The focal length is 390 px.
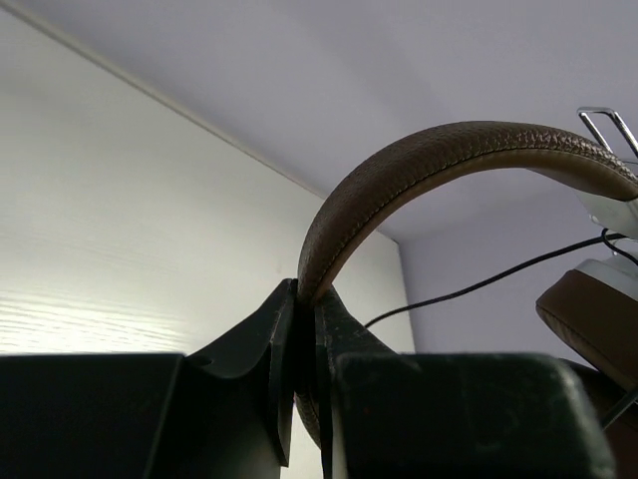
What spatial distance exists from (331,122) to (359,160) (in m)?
0.11

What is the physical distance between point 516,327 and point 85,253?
79.0cm

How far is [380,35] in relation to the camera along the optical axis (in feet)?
1.60

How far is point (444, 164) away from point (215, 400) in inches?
3.49

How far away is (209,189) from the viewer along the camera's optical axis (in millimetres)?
561

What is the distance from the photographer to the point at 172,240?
48.3cm

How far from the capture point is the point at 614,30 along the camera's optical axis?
0.50 m

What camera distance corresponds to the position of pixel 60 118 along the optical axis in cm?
41.8

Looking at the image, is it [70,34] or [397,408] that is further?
[70,34]

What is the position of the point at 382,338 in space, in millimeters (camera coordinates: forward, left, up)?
(817, -127, -196)

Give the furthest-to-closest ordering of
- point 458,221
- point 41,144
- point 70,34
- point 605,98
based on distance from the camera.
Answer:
1. point 458,221
2. point 605,98
3. point 70,34
4. point 41,144

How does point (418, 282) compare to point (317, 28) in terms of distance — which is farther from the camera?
point (418, 282)

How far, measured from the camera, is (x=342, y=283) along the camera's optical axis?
760 millimetres

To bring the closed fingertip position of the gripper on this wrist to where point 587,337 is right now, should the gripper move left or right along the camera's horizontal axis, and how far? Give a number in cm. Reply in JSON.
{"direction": "right", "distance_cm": 11.3}

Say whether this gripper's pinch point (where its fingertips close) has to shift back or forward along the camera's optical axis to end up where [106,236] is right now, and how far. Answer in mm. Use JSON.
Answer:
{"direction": "forward", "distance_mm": 267}

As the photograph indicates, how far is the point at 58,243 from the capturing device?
1.235 ft

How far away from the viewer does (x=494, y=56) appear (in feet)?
1.72

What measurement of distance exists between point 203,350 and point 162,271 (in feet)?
1.35

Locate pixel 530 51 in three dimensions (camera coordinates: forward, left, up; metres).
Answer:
(0.523, -0.283, 0.262)

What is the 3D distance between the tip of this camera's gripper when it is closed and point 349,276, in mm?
644

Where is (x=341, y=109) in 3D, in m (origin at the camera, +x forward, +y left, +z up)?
(0.595, -0.030, 0.207)

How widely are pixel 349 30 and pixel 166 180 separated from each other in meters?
0.30

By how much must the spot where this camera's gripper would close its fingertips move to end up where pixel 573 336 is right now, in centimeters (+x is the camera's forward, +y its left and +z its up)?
(1.2, -11.1, -2.2)

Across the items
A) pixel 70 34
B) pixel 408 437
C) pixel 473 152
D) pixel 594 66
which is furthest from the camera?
pixel 594 66

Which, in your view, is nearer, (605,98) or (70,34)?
(70,34)

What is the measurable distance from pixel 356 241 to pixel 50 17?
0.52 m

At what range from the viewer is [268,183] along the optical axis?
676 millimetres
